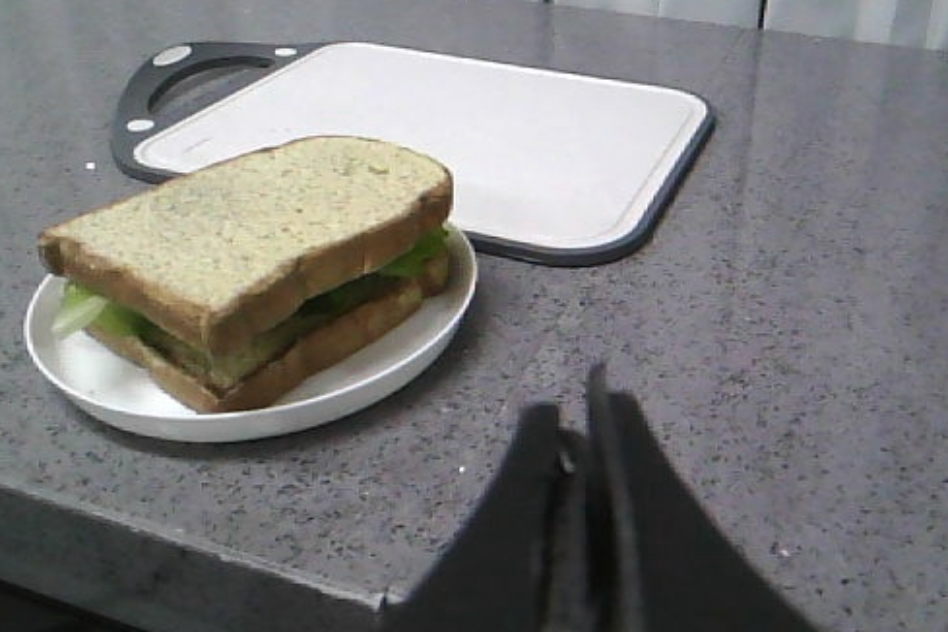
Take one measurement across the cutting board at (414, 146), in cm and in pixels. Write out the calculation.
True size ≈ 35.9 cm
Edges: (118, 103), (674, 185)
Size in pixels = √((674 − 118)² + (185 − 103)²) = 562 px
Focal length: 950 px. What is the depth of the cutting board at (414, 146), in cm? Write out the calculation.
Distance = focal length × true size / size in pixels = 950 × 35.9 / 562 = 60.7 cm
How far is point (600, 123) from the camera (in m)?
0.617
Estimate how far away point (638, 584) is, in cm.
7.5
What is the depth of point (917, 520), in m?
0.330
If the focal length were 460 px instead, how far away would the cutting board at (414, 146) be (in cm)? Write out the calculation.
Distance = focal length × true size / size in pixels = 460 × 35.9 / 562 = 29.4 cm
